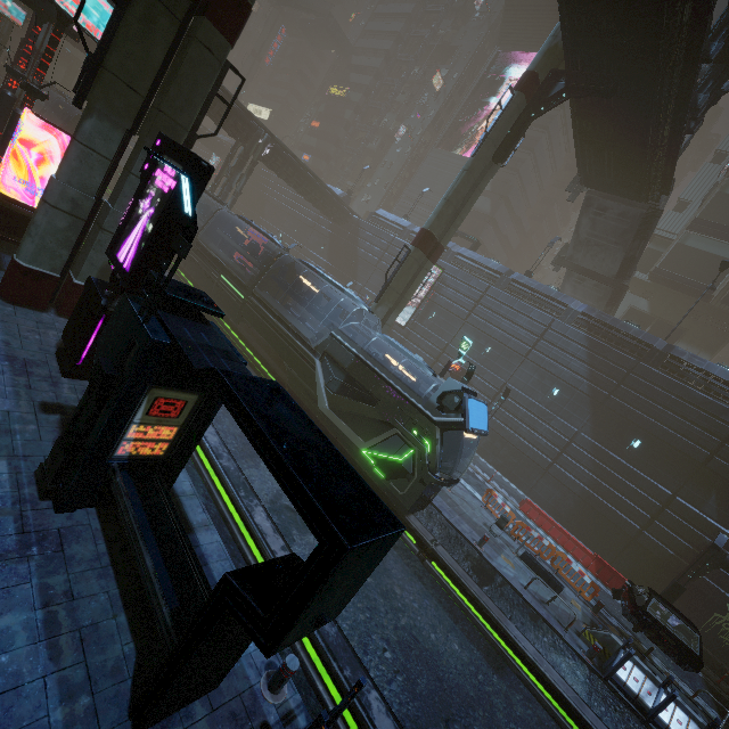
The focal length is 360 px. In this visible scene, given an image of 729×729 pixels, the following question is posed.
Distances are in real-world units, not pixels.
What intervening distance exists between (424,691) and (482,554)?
6235mm

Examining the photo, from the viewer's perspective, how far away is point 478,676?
9836 mm

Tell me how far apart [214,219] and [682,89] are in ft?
85.3

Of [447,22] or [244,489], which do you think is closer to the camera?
[244,489]

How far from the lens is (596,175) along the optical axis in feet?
78.5

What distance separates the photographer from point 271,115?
76.9 m

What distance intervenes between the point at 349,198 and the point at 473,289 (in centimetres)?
2264

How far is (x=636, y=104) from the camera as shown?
17.5 metres

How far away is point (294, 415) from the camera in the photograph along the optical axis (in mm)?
4957

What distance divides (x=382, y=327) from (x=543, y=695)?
1666 centimetres

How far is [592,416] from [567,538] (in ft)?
29.7

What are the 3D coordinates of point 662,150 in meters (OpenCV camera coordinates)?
(15.97, -11.45, 19.55)

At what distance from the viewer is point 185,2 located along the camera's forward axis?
894 centimetres

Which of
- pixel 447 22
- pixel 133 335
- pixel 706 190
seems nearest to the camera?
pixel 133 335

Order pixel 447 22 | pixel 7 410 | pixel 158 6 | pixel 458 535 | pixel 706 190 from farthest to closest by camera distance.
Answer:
1. pixel 447 22
2. pixel 706 190
3. pixel 458 535
4. pixel 158 6
5. pixel 7 410

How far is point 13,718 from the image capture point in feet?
12.5

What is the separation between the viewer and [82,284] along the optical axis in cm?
1077

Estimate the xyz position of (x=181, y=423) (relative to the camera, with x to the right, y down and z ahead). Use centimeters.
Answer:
(-335, 108, 668)

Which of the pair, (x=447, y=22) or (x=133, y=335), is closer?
(x=133, y=335)

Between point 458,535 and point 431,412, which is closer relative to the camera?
point 431,412

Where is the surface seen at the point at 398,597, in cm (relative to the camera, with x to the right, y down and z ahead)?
(98, 681, 1065)

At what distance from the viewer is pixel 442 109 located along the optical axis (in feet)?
180

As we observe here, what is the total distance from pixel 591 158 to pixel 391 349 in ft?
67.1
